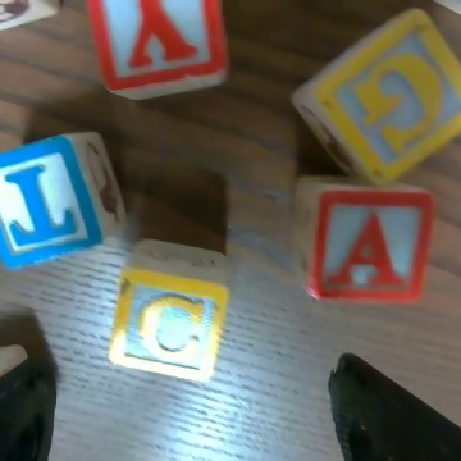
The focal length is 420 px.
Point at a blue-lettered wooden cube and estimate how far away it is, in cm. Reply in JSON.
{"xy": [46, 186], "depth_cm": 10.7}
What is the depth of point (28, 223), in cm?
11.0
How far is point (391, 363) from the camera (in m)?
0.147
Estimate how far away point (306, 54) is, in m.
0.124
